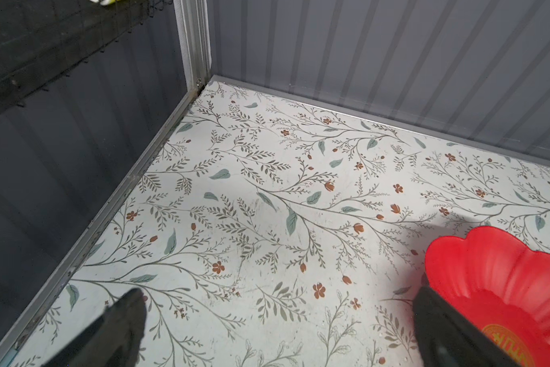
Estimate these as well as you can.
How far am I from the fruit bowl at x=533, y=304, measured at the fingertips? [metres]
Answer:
0.425 metres
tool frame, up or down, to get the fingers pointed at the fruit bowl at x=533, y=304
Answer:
down
